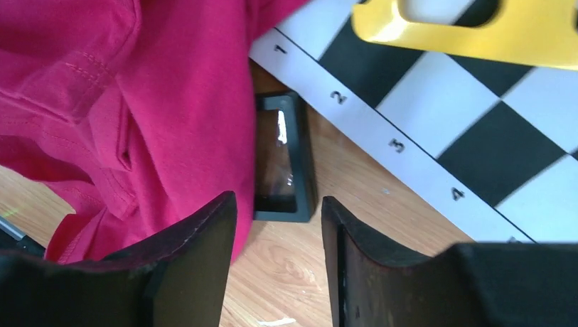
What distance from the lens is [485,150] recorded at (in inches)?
5.42

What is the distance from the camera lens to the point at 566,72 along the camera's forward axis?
0.118m

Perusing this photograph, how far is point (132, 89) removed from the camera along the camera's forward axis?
135 millimetres

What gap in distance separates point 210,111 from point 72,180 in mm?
156

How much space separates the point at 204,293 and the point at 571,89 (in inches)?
6.21

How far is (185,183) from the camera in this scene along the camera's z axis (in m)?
0.154

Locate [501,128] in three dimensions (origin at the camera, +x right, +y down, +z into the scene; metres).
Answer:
(0.093, -0.016, 0.133)

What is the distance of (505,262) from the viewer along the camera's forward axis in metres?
0.033

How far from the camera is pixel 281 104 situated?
0.150m

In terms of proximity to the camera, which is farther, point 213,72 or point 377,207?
point 377,207

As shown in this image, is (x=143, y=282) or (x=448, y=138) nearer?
(x=143, y=282)

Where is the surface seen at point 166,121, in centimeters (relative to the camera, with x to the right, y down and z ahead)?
(-5.7, -2.0, 14.1)

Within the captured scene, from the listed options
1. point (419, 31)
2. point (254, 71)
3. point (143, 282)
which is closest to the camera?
point (143, 282)

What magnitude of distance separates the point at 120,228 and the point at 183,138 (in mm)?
115

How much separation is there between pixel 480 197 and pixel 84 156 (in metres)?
0.248

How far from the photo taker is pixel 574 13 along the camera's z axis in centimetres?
9.4

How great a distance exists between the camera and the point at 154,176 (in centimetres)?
17.2

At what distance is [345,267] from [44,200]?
30.5 cm

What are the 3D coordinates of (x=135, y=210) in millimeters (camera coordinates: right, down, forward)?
(-108, 33, 214)

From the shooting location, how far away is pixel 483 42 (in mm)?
107

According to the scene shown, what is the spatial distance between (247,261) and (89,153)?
0.133 metres

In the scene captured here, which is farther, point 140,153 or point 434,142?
point 140,153

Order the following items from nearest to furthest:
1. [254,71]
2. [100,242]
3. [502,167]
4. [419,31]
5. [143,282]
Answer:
[143,282] → [419,31] → [502,167] → [254,71] → [100,242]
